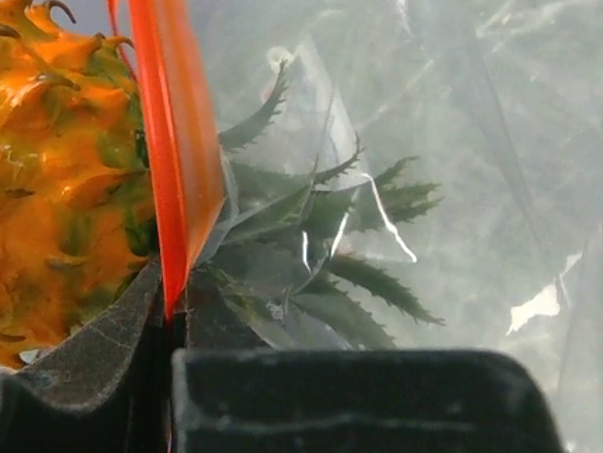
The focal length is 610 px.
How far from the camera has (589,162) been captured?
1.189ft

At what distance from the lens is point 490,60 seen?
0.416 m

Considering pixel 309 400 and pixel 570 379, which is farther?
pixel 570 379

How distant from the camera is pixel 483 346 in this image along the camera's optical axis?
15.45 inches

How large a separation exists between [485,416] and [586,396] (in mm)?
350

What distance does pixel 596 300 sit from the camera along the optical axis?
350 mm

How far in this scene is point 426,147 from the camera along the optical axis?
44.4cm

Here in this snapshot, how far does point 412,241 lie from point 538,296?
95 millimetres

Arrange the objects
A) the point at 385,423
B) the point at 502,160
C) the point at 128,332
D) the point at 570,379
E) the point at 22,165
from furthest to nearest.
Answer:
the point at 502,160, the point at 570,379, the point at 22,165, the point at 128,332, the point at 385,423

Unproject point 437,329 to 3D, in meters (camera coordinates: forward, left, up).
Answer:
(0.420, -0.087, -0.067)

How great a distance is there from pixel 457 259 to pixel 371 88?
0.501ft

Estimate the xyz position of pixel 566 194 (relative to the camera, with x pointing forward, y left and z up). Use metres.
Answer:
(0.370, -0.147, 0.019)

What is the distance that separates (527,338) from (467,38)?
0.201 meters

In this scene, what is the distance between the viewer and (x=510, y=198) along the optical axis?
0.394 meters

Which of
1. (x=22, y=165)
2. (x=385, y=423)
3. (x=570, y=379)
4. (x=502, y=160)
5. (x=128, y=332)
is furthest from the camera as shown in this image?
(x=502, y=160)

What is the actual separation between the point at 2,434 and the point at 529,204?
383 millimetres

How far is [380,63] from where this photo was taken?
0.481 meters

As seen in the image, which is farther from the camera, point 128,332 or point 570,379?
point 570,379

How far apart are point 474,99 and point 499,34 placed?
4.5 centimetres

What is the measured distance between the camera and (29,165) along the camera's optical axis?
5.21 inches

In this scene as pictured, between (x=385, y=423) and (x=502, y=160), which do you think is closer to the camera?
(x=385, y=423)

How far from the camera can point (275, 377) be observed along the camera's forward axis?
1.37 inches

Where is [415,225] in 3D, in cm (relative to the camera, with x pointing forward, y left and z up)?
(44.5, -7.8, 0.2)
